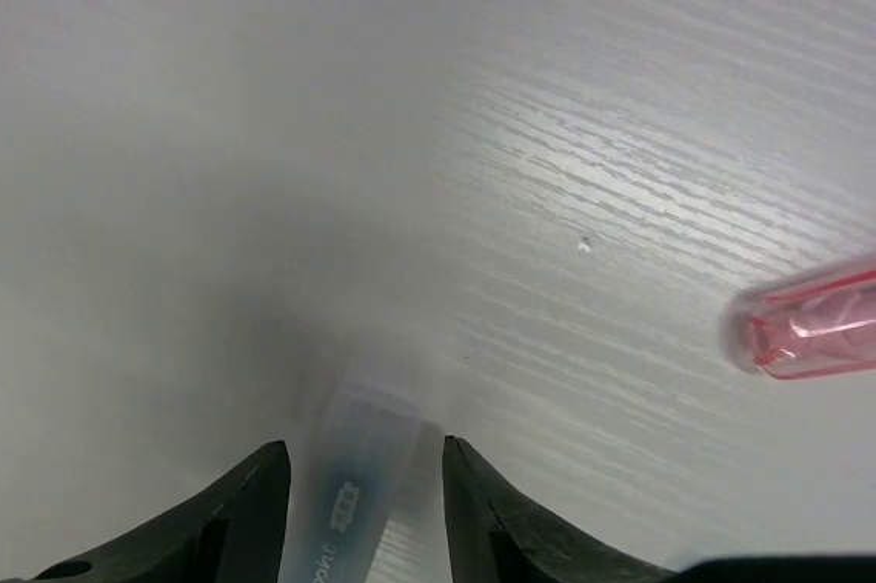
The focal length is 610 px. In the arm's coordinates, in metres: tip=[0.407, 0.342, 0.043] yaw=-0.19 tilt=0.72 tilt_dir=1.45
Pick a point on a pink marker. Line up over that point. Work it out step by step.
Pink marker: pixel (812, 329)
Going straight down, the gripper lands at: (369, 439)
Error right in the image ~ 0.107 m
Error up in the image ~ 0.029 m
Image right, in the arm's axes = (cos(yaw), sin(yaw)) = (cos(-0.19), sin(-0.19)) = (0.982, -0.189)
Image up, in the arm's axes = (-sin(yaw), cos(yaw)) = (0.189, 0.982)
Move = error right * image right + error up * image up = 0.107 * (0.982, -0.189) + 0.029 * (0.189, 0.982) = (0.111, 0.008) m
New position = tip + move = (0.407, 0.342) + (0.111, 0.008) = (0.518, 0.350) m
Length of the move = sqrt(0.111**2 + 0.008**2) = 0.111 m
Already lined up (within 0.02 m)? 0.111 >= 0.02, so no
